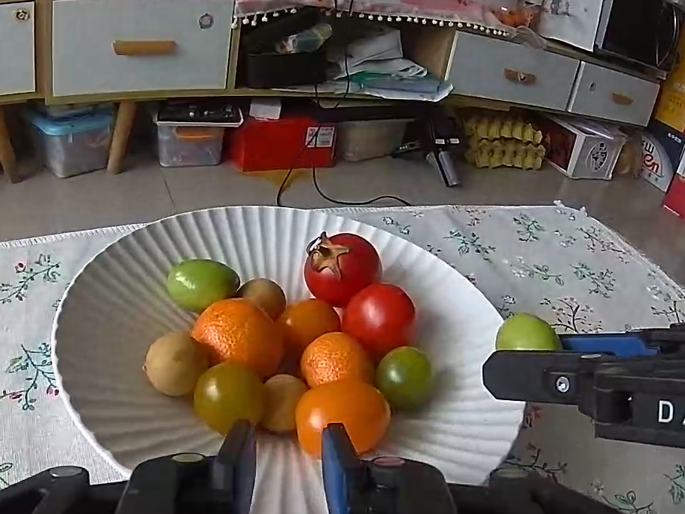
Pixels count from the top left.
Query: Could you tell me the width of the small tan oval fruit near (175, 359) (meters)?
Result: 0.025 metres
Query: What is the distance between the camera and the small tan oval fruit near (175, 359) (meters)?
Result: 0.217 metres
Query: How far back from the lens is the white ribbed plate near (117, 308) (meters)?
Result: 0.250 metres
